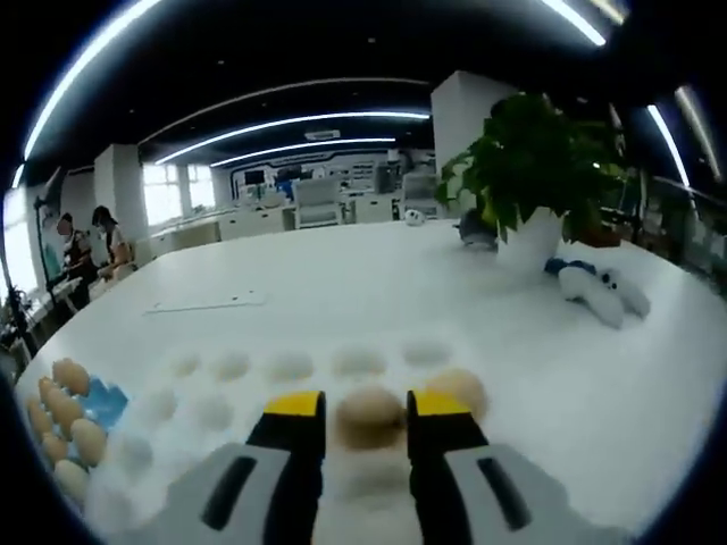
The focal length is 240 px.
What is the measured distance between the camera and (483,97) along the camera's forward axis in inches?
80.91

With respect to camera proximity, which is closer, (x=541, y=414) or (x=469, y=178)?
(x=541, y=414)

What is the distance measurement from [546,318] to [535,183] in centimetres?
19.6

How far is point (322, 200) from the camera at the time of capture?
228.8 cm

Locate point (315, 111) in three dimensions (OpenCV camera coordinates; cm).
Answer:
(-101.2, -332.7, 374.1)

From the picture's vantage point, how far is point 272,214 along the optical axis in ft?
7.436

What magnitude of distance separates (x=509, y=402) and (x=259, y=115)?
5.073 metres

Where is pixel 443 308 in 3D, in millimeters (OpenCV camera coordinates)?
(97, 35, 290)

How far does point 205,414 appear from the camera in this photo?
0.373ft

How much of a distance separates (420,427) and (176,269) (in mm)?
770

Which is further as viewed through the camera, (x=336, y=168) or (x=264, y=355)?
(x=336, y=168)

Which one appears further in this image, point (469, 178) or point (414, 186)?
point (414, 186)

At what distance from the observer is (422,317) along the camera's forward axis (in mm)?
274

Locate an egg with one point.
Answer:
(368,416)

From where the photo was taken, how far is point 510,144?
279 millimetres

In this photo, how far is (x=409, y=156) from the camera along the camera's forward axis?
592.4cm

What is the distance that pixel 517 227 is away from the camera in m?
0.315

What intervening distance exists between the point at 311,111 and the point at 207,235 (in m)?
3.063
